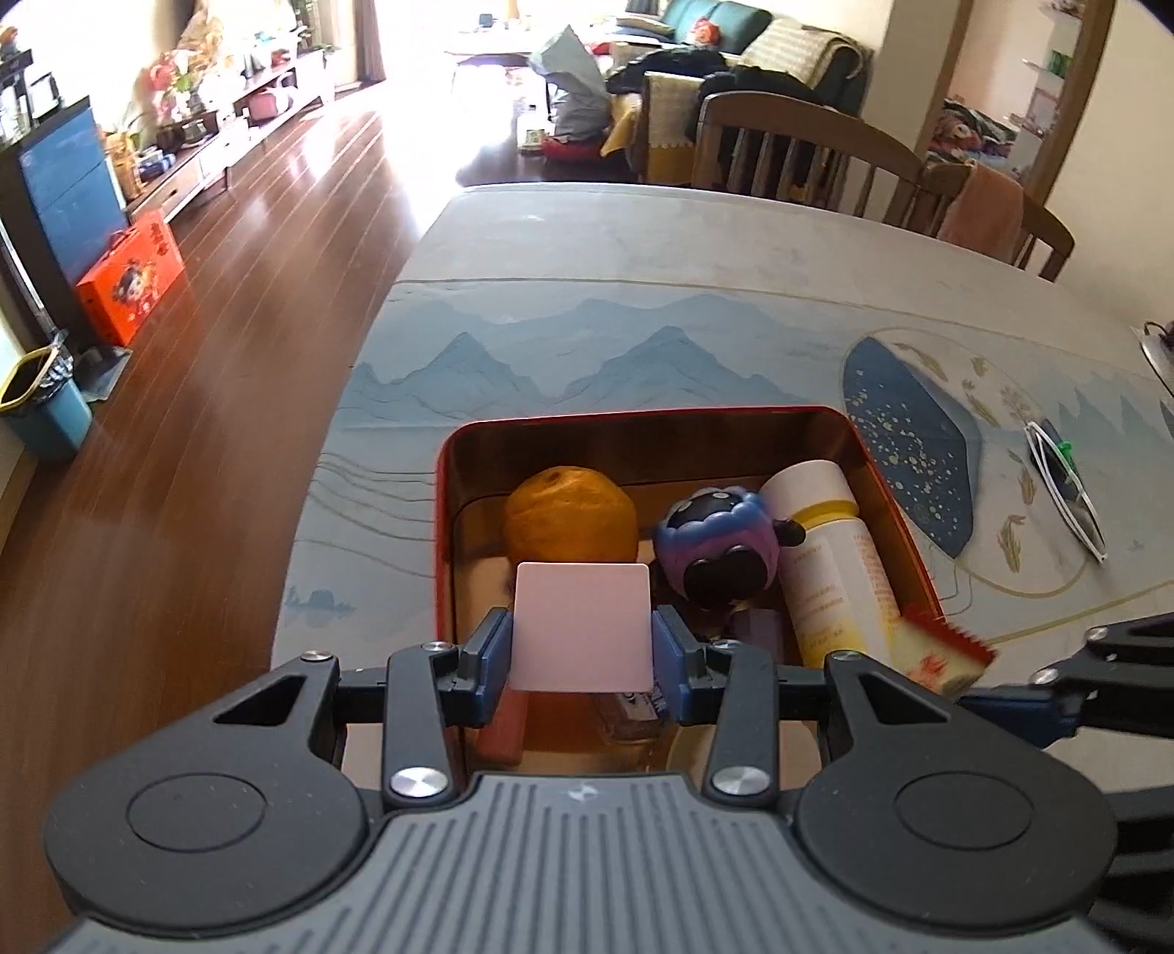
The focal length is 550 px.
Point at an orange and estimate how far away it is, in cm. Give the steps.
Location: (569, 514)
Opposite edges: (504, 516), (635, 513)
Size in the image = sqrt((635 - 504)^2 + (516 - 513)^2) = 131 px
Physical size ≈ 4.9 cm
Distance from the camera = focal length * physical size / size in the image = 550 * 4.9 / 131 = 20.6 cm
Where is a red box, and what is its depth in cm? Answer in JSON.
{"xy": [140, 266], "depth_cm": 137.7}
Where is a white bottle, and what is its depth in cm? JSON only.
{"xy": [837, 591], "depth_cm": 19.5}
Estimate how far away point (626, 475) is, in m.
0.25
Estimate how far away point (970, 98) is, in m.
2.81
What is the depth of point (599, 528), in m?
0.20
